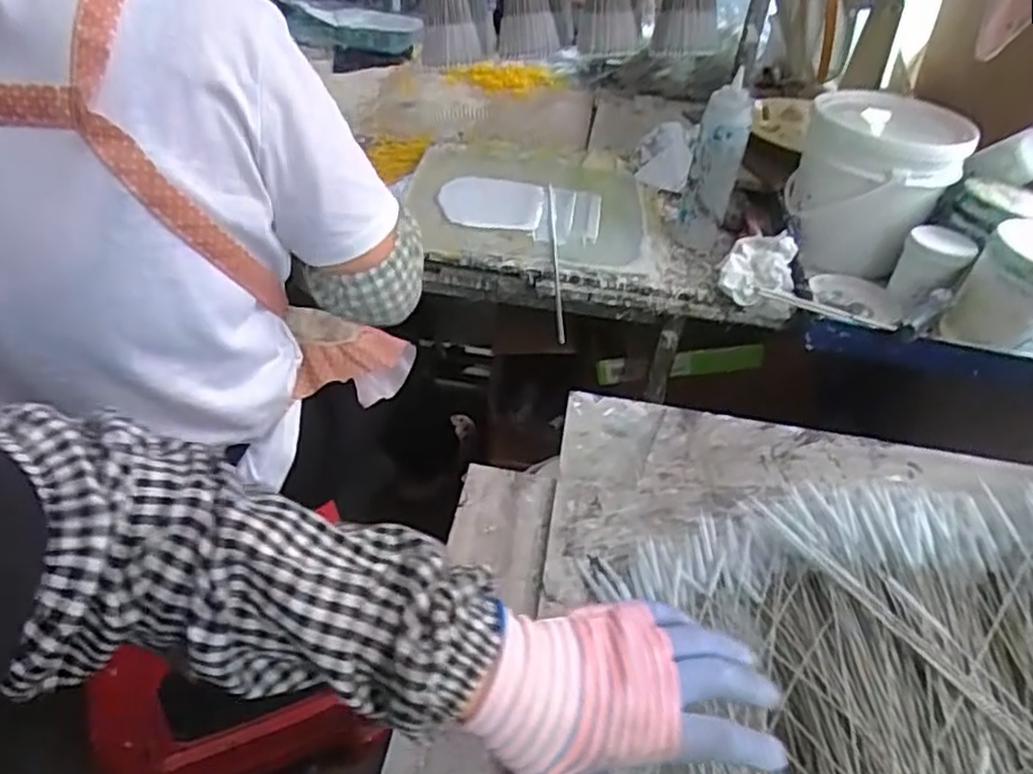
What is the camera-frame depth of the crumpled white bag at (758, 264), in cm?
90.6
